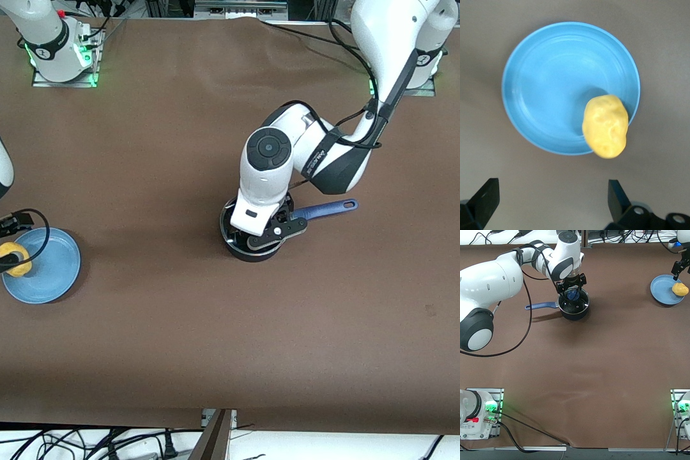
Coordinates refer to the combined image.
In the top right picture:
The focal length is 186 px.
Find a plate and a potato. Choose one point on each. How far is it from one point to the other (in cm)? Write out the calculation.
Plate: at (556, 85), depth ~ 28.3 cm
Potato: at (606, 125), depth ~ 24.6 cm
Difference across the image ~ 8.9 cm
Depth difference = 28.3 - 24.6 = 3.7 cm
Distance = sqrt(difference across the image**2 + depth difference**2) = sqrt(8.9**2 + 3.7**2) = 9.6 cm
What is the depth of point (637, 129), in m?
0.31
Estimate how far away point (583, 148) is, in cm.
31.1
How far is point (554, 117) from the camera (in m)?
0.30
